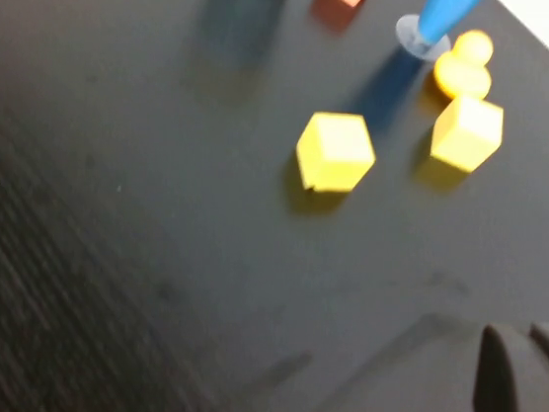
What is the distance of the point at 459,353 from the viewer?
28.3 centimetres

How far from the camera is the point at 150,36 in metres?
0.326

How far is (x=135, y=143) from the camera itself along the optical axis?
11.19 inches

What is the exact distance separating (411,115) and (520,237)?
97 mm

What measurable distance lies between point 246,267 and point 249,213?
29 millimetres

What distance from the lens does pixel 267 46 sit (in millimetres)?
355

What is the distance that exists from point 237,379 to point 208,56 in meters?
0.180

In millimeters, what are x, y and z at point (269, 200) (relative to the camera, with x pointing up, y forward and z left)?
(3, 293, 3)

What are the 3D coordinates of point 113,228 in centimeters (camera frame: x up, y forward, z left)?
(-1.0, 25.6, 6.9)

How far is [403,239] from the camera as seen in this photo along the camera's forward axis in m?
0.310

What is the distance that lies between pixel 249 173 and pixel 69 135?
3.37 inches

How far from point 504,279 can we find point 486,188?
62 millimetres

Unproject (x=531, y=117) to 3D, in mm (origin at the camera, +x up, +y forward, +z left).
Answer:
(62, 413, -178)

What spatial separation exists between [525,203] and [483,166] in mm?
33

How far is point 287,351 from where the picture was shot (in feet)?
0.832

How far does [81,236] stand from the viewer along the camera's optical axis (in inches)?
9.83

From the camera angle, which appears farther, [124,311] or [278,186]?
[278,186]

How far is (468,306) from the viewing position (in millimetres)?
300

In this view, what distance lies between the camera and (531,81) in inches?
17.19

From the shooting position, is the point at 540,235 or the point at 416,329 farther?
the point at 540,235

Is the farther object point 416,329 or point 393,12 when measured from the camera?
point 393,12

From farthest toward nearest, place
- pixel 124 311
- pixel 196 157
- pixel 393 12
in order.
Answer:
pixel 393 12 > pixel 196 157 > pixel 124 311

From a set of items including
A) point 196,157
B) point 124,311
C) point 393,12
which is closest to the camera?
point 124,311
